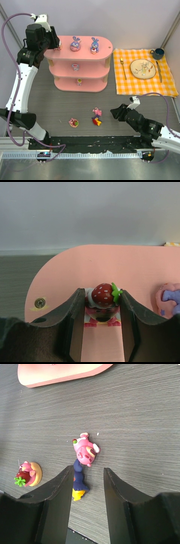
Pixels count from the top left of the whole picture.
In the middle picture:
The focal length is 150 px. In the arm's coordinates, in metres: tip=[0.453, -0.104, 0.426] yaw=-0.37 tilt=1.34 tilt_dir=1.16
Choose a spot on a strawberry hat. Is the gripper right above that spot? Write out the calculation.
Strawberry hat: pixel (103, 296)
Going straight down, the gripper lands at: (102, 290)
Gap right in the image ≈ -0.001 m
Gap up in the image ≈ -0.010 m
Image right, in the arm's axes = (cos(yaw), sin(yaw)) = (cos(-0.37), sin(-0.37)) = (0.932, -0.362)
Image up, in the arm's axes = (-sin(yaw), cos(yaw)) = (0.362, 0.932)
Move = gap right × image right + gap up × image up = -0.001 × (0.932, -0.362) + (-0.010) × (0.362, 0.932) = (-0.005, -0.009) m
New position = tip + move = (0.453, -0.104) + (-0.005, -0.009) = (0.448, -0.113) m
Distance to move = √((-0.005)² + (-0.009)²) = 0.010 m
Lined up (within 0.02 m)? 0.010 < 0.02, so yes
